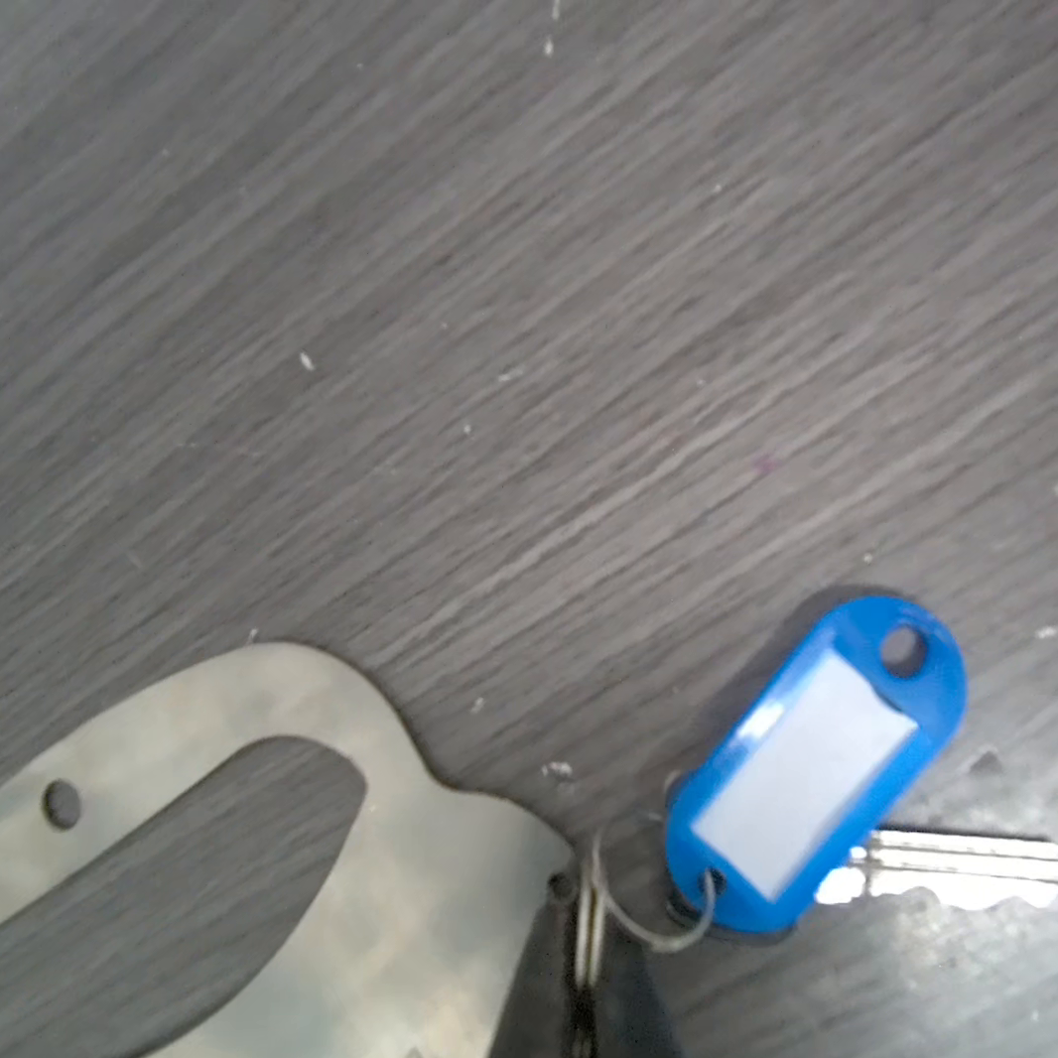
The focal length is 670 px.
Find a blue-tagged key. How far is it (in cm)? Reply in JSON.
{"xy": [855, 716], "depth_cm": 8.9}
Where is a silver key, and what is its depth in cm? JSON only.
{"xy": [974, 869], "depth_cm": 9.1}
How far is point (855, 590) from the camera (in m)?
0.092
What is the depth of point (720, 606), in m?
0.095
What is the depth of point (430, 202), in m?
0.100
